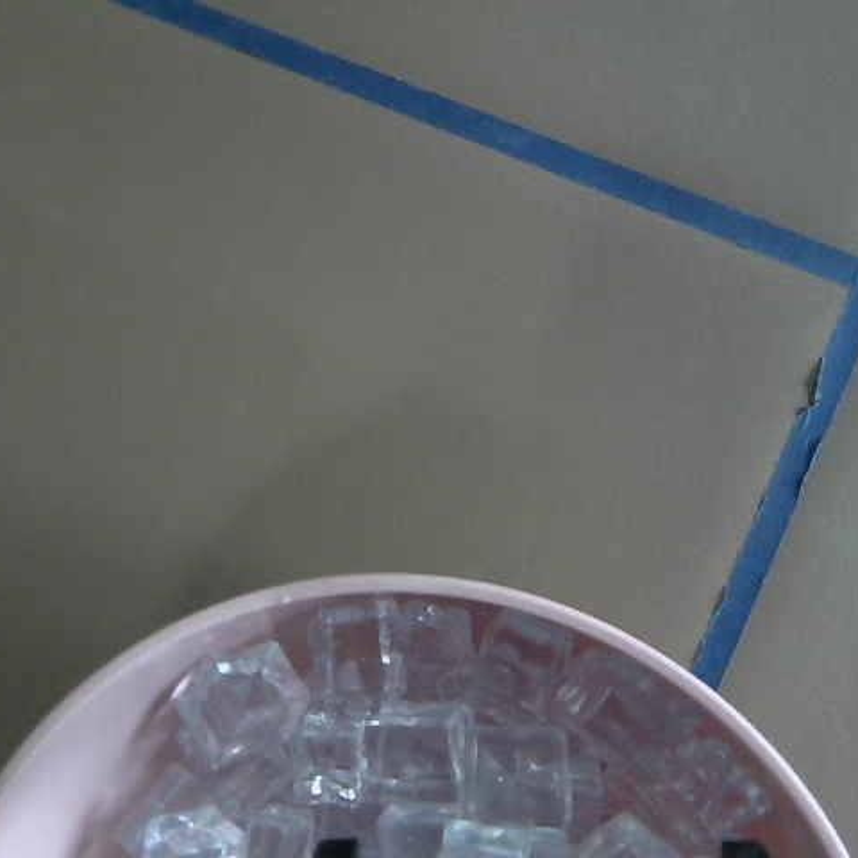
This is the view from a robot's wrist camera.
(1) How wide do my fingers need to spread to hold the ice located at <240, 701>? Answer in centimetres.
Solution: 3.1 centimetres
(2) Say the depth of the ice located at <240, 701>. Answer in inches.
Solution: 8.2 inches
